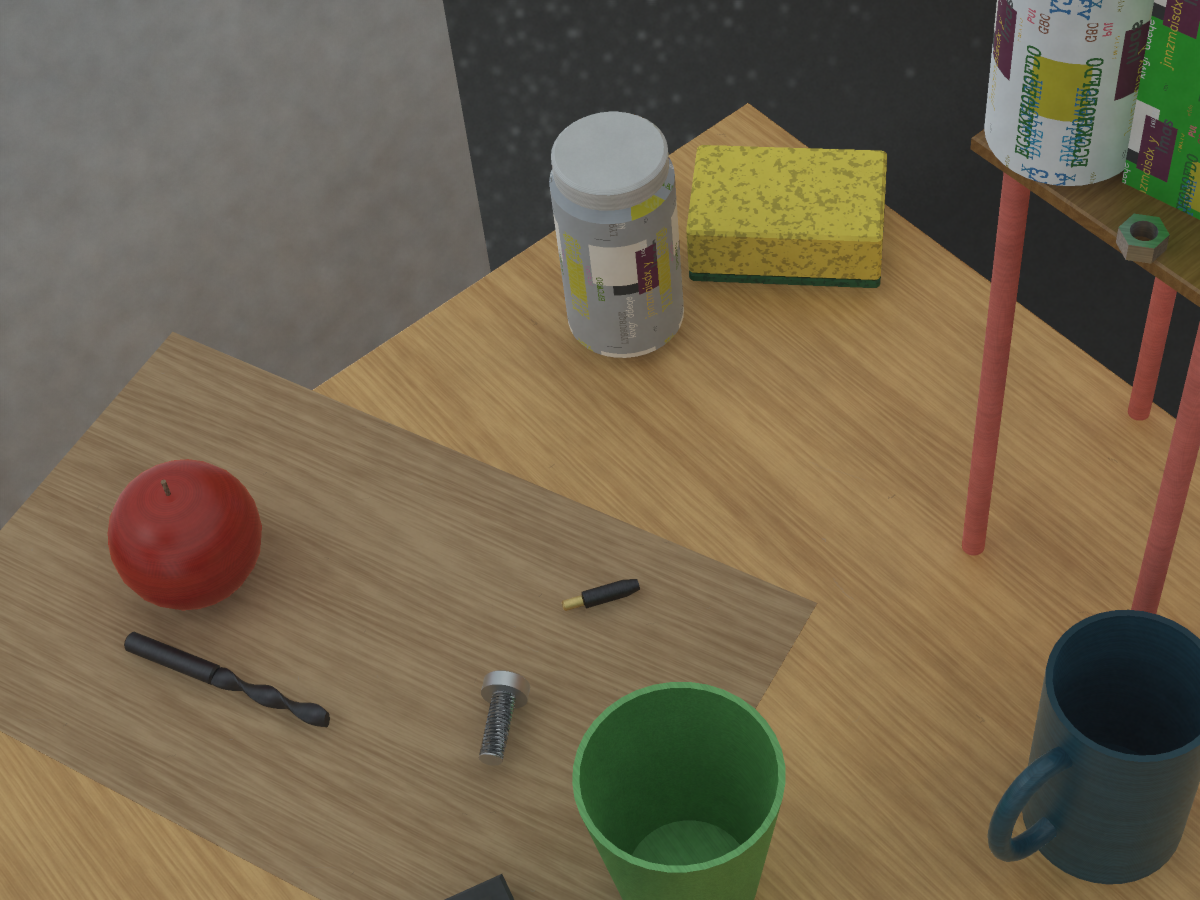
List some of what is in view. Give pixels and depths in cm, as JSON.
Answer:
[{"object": "nut", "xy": [1146, 230], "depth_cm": 76.3}, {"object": "plug", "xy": [602, 594], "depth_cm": 102.1}]

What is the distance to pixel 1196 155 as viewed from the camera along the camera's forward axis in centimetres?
74.7

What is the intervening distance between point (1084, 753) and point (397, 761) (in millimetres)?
329

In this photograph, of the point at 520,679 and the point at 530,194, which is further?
the point at 530,194

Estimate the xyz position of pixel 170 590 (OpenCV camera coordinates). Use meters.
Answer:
(-0.210, 0.069, 1.002)

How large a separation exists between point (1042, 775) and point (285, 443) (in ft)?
1.502

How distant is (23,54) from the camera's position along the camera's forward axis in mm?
1310

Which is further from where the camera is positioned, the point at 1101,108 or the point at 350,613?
the point at 350,613

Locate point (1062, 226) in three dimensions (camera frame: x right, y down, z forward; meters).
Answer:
(0.447, -0.216, 1.983)

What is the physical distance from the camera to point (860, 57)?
214.7 cm

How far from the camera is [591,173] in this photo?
1025 mm

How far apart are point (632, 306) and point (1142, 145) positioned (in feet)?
1.218

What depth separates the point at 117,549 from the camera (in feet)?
3.299

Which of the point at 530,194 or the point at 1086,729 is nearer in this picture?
the point at 1086,729

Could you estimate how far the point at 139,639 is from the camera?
1.023 m

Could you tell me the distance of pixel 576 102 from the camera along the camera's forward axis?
2.139 metres

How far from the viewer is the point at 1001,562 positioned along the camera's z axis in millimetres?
1024

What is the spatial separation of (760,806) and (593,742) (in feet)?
0.271
